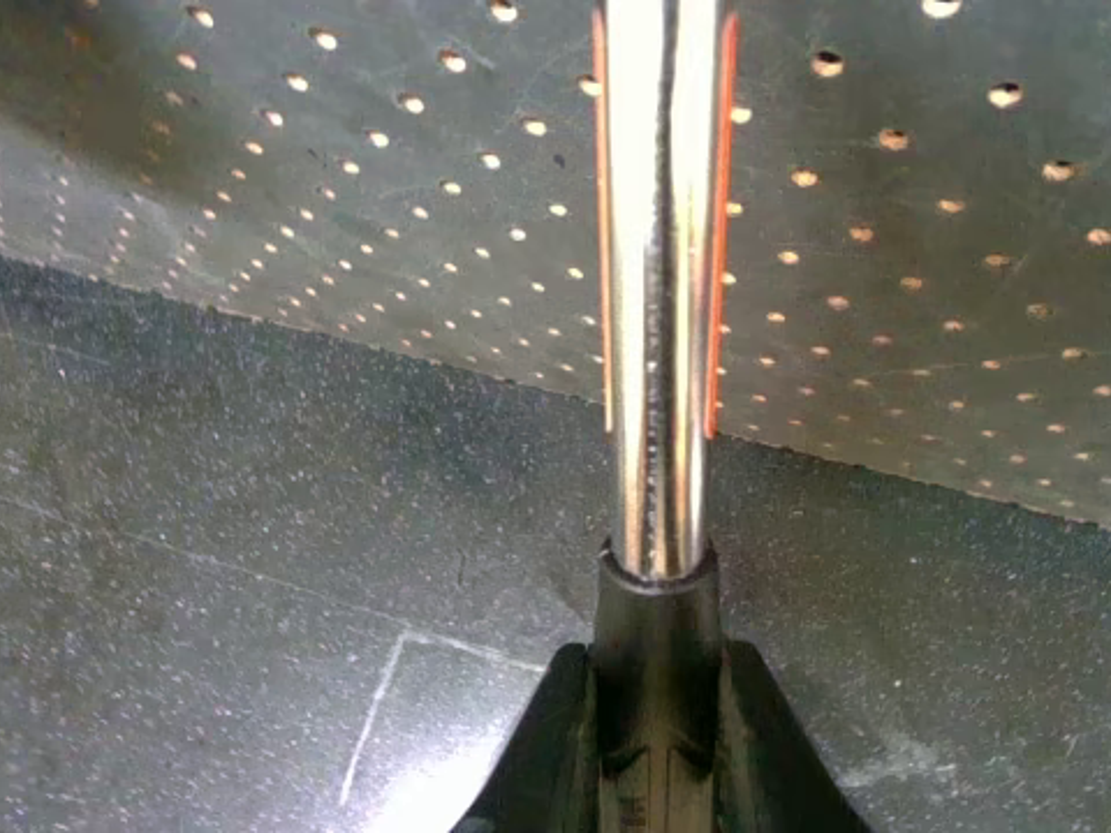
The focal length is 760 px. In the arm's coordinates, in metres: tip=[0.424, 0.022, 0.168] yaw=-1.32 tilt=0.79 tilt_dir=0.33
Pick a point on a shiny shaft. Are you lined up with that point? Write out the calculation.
Shiny shaft: pixel (658, 301)
Going straight down, the gripper lands at: (655, 656)
Gap right in the image ~ 0.003 m
Gap up in the image ~ 0.029 m
Image right, in the arm's axes = (cos(yaw), sin(yaw)) = (cos(-1.32), sin(-1.32)) = (0.248, -0.969)
Image up, in the arm's axes = (-sin(yaw), cos(yaw)) = (0.969, 0.248)
Move = gap right * image right + gap up * image up = 0.003 * (0.248, -0.969) + 0.029 * (0.969, 0.248) = (0.029, 0.004) m
New position = tip + move = (0.424, 0.022) + (0.029, 0.004) = (0.453, 0.026) m
Distance to move = sqrt(0.029**2 + 0.004**2) = 0.029 m
Lined up (within 0.02 m)? 0.029 >= 0.02, so no
